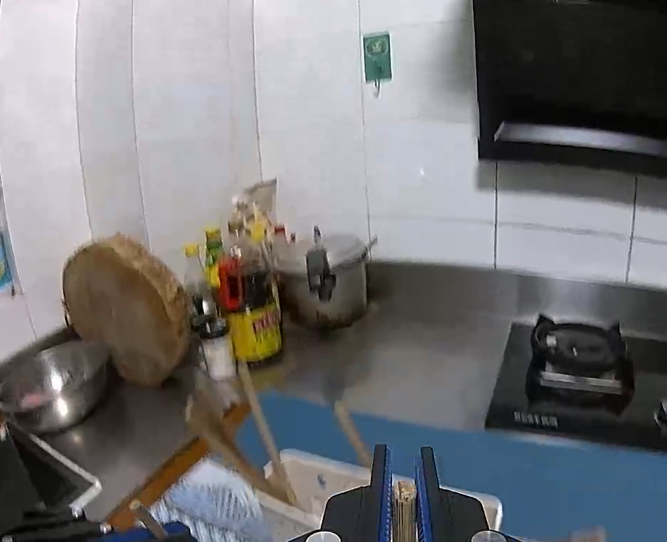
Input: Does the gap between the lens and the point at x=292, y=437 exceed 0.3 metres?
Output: yes
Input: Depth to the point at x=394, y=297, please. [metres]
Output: 1.128 metres
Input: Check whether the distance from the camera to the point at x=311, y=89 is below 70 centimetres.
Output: no
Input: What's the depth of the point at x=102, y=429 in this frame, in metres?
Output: 0.699 metres
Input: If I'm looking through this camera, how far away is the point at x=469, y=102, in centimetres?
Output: 92.7 centimetres
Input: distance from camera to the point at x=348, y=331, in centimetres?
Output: 100.5 centimetres
